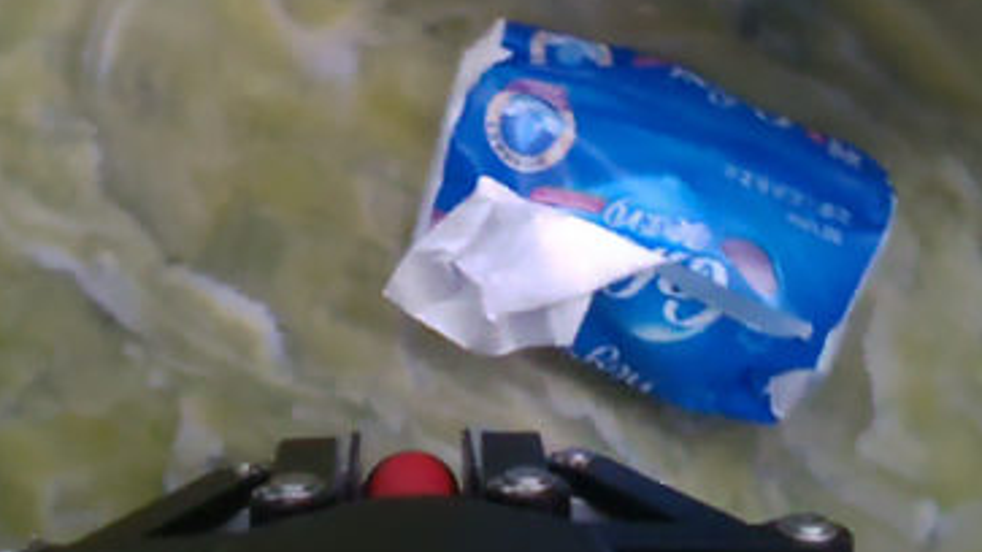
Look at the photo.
* **estimated width of the blue-and-white tissue pack:** 14.2 centimetres
